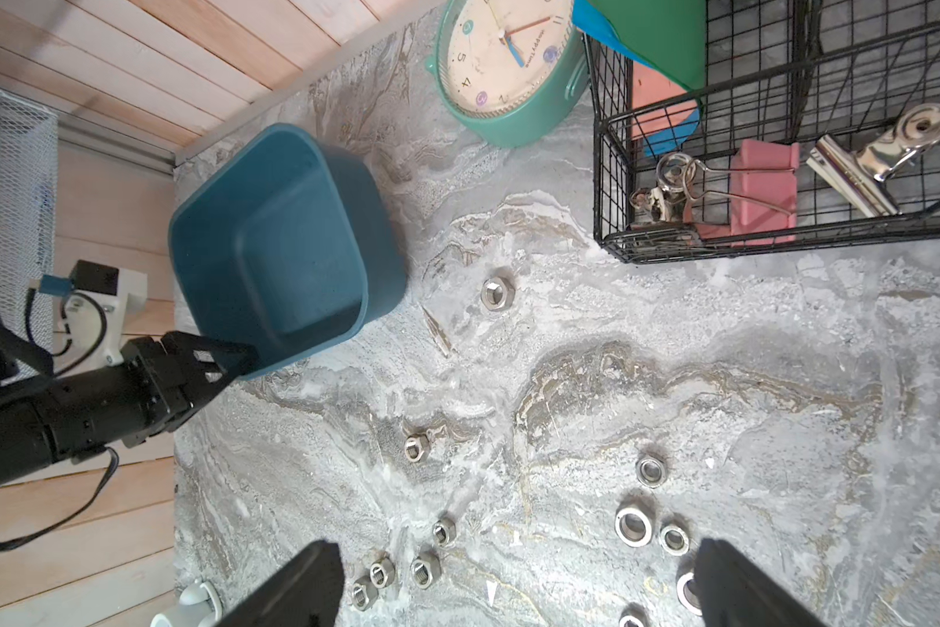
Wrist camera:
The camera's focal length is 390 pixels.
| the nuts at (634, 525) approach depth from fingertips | 122 millimeters |
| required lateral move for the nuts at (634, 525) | right |
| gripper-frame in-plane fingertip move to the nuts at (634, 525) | right 75 millimeters, then down 136 millimeters |
